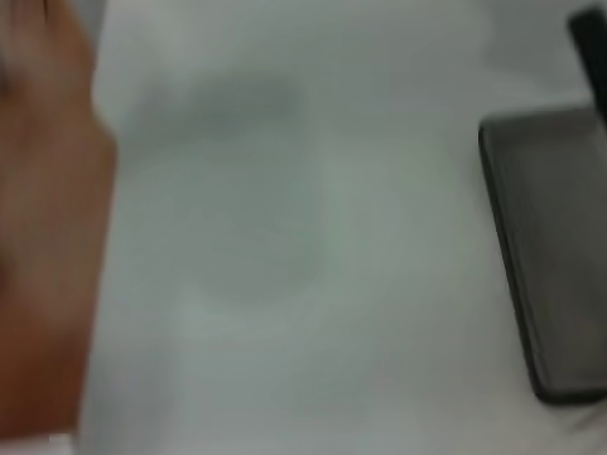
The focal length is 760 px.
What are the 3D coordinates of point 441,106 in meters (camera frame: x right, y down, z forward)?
(0.079, -0.070, 0.445)

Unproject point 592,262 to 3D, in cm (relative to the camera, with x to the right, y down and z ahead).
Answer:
(13.2, 1.6, 35.2)

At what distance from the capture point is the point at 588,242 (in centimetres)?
35.9

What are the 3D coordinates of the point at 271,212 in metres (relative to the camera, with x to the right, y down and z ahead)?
(-0.017, -0.008, 0.421)

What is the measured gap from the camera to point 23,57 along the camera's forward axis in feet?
5.351

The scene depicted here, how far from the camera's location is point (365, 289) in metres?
0.379

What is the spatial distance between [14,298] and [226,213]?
904 mm

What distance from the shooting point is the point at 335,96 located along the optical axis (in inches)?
18.50

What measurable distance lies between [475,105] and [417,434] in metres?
0.201

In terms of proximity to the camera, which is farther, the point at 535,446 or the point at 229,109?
the point at 229,109

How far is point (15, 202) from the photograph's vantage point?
136.0 centimetres

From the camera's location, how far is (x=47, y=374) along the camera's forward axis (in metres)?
1.111

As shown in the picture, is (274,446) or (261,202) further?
(261,202)

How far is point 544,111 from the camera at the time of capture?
42.1 centimetres

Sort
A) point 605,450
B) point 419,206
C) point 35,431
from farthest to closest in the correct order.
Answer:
point 35,431 → point 419,206 → point 605,450

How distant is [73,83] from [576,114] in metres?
1.316

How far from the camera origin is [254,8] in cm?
54.1

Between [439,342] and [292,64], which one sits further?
[292,64]

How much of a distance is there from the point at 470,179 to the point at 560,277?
8.3 cm

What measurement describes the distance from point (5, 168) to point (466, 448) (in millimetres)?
1278

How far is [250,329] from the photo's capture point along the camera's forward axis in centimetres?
37.6

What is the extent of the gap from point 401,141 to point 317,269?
9.5 centimetres

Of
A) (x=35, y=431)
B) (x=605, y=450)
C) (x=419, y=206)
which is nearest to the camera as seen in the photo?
(x=605, y=450)
